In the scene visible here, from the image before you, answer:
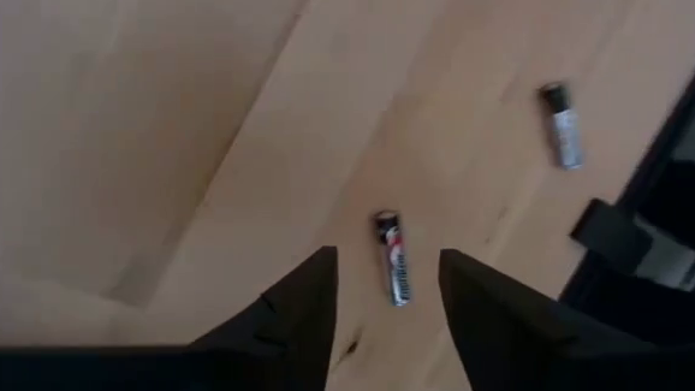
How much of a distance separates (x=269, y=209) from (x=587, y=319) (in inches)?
4.62

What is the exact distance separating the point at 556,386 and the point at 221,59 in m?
0.134

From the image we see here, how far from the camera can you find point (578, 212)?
0.213m

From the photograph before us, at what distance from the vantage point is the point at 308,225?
0.164m

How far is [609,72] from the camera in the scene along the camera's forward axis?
0.196 metres

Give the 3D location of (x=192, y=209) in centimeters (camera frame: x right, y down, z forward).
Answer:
(-5.8, 0.5, 14.7)

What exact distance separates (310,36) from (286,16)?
1.1 cm

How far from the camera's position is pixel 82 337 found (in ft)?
0.479

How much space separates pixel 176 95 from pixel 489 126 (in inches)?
5.27

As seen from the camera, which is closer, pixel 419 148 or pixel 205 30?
pixel 205 30

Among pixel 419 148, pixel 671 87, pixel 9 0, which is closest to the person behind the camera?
pixel 9 0

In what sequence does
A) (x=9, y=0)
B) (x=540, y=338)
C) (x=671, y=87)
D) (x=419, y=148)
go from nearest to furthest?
(x=540, y=338) < (x=9, y=0) < (x=419, y=148) < (x=671, y=87)

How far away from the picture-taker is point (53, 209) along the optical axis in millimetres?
132

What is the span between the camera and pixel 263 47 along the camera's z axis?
0.141 metres

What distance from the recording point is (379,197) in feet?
0.561

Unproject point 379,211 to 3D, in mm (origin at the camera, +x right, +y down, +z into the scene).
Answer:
(14, 7, 173)

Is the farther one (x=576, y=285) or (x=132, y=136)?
(x=576, y=285)

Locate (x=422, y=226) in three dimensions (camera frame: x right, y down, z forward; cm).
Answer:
(3.5, 1.5, 18.2)

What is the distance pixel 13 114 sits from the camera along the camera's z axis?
0.122m

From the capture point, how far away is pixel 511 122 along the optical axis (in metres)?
0.184

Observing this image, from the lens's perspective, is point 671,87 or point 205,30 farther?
point 671,87

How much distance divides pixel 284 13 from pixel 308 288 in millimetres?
105
